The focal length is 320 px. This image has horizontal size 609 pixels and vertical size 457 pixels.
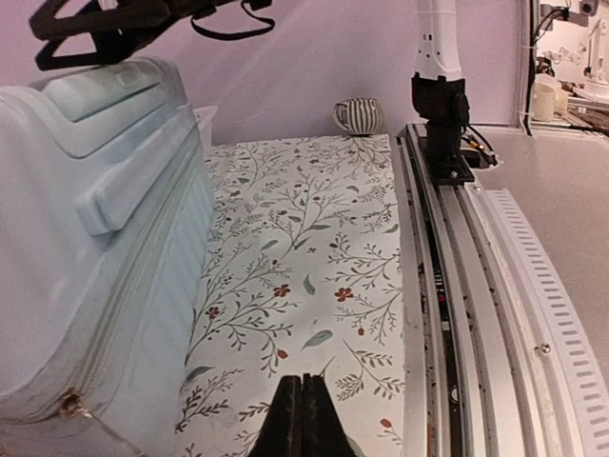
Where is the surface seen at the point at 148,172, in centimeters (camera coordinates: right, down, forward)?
(-9.6, -3.3, 18.8)

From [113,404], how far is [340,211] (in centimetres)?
36.0

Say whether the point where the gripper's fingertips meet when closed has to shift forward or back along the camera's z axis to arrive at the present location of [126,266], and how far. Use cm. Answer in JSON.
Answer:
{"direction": "forward", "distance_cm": 7.8}

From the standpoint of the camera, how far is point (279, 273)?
34.7cm

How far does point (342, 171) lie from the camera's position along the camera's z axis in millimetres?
542

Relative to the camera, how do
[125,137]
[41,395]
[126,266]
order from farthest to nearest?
[125,137]
[126,266]
[41,395]

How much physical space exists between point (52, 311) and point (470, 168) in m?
0.561

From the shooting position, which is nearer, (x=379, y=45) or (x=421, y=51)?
(x=421, y=51)

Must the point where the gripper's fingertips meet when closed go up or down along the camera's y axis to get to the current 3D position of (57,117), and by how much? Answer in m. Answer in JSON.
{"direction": "up", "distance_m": 0.106}

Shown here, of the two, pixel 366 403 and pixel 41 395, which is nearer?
pixel 41 395

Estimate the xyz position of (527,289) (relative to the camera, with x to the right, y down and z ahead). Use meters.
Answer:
(0.225, 0.065, 0.265)

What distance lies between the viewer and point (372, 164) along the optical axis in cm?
55.3

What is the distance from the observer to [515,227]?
347 mm

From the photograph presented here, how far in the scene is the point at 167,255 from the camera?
0.253m

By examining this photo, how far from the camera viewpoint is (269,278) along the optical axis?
13.52 inches

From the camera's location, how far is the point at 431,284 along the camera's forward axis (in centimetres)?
30.5

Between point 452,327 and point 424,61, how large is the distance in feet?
1.246

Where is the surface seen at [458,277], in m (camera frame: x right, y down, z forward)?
(0.160, 0.054, 0.302)

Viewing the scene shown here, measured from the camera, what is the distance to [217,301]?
0.322 metres

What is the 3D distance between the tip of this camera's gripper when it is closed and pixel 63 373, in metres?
0.100

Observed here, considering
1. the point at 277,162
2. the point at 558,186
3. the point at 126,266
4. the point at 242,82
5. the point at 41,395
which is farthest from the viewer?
the point at 242,82

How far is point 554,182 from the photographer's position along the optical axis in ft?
1.383

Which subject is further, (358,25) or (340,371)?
(358,25)

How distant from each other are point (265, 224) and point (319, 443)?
0.385 meters

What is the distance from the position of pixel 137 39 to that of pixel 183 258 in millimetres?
201

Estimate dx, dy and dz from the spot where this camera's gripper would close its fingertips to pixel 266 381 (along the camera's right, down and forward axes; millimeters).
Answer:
(-28, 74, 145)

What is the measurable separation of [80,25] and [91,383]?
187mm
